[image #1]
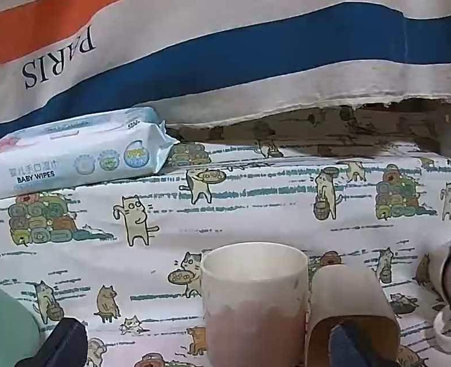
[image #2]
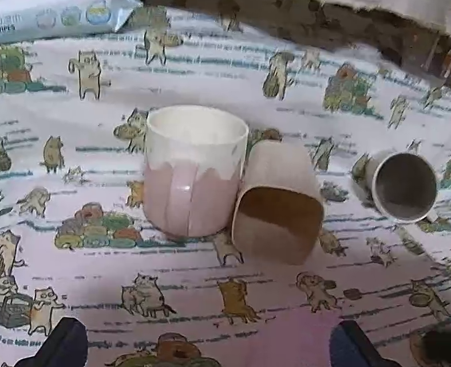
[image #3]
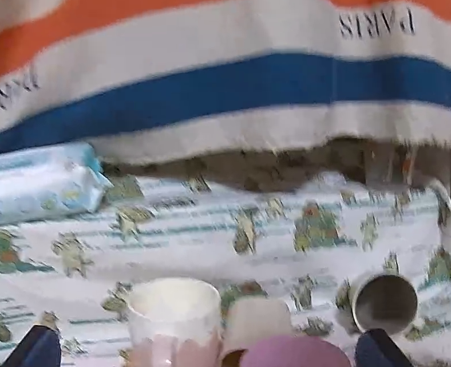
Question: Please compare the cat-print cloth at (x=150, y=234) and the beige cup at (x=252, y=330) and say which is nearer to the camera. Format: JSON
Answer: {"value": "beige cup"}

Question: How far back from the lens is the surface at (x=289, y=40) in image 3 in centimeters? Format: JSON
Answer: {"value_cm": 36.8}

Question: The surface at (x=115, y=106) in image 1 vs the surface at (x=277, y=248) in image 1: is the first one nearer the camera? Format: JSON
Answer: {"value": false}

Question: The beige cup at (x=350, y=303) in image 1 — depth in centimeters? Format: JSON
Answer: {"value_cm": 22.8}

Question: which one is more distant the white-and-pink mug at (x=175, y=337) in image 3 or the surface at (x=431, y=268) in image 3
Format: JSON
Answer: {"value": "surface at (x=431, y=268) in image 3"}

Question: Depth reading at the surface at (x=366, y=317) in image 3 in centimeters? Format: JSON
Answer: {"value_cm": 40.3}

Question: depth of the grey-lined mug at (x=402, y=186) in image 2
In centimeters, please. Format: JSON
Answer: {"value_cm": 41.1}

